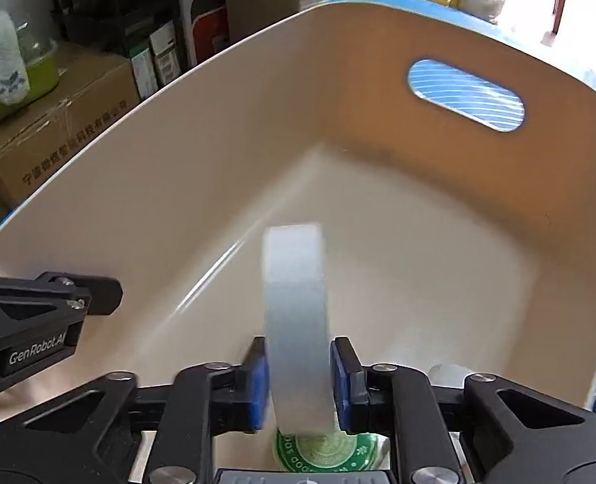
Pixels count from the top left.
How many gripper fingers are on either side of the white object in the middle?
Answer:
There are two gripper fingers beside the white object.
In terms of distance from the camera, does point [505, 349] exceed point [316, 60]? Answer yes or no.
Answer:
No.
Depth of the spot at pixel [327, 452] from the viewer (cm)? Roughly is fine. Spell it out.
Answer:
Seventeen centimetres.
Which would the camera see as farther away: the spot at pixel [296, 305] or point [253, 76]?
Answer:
Point [253, 76].
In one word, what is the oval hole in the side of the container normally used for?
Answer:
Carrying
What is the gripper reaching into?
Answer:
A beige plastic bin
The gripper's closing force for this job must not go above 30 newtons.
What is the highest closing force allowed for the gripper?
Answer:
The highest closing force allowed is 30 newtons.
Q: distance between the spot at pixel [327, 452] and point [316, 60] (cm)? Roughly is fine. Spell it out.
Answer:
Twenty-three centimetres.
